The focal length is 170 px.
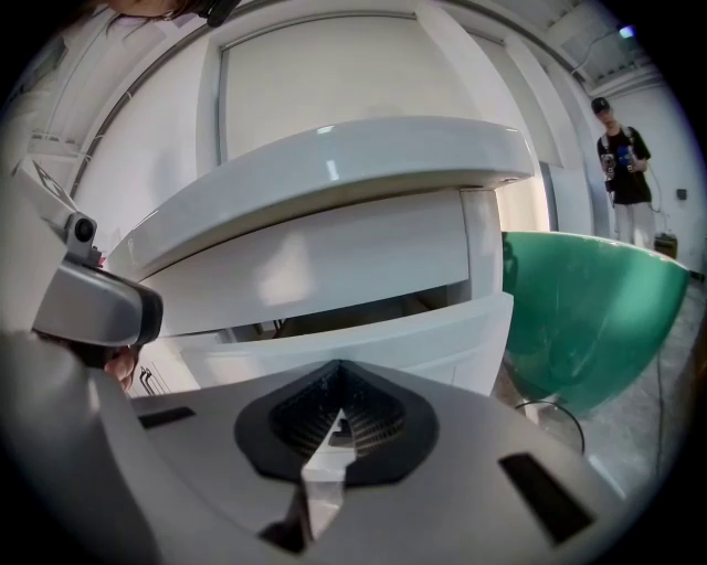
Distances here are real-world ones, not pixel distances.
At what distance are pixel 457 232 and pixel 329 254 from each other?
112 mm

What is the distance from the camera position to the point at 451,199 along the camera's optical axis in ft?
0.40

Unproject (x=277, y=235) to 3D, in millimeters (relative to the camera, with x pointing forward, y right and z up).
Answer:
(132, -60, 39)

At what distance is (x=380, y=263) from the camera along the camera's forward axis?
0.437 feet

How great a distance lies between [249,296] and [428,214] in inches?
6.89

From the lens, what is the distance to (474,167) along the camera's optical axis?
7.9 centimetres

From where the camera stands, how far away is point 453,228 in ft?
0.41

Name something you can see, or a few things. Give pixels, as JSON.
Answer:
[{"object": "smooth green shell", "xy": [592, 310]}]

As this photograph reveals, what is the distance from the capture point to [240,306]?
14.6 cm

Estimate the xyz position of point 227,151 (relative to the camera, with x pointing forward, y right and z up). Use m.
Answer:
(0.582, -0.599, 0.639)

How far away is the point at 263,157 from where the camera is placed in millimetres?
79

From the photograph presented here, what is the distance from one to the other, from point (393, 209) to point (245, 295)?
15.3cm

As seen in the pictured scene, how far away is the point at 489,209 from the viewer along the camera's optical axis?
12.2 cm

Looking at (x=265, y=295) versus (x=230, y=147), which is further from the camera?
(x=230, y=147)

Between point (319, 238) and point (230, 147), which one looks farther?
point (230, 147)

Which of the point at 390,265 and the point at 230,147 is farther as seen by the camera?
the point at 230,147

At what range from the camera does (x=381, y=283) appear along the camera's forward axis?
137 mm

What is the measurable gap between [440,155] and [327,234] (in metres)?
0.10
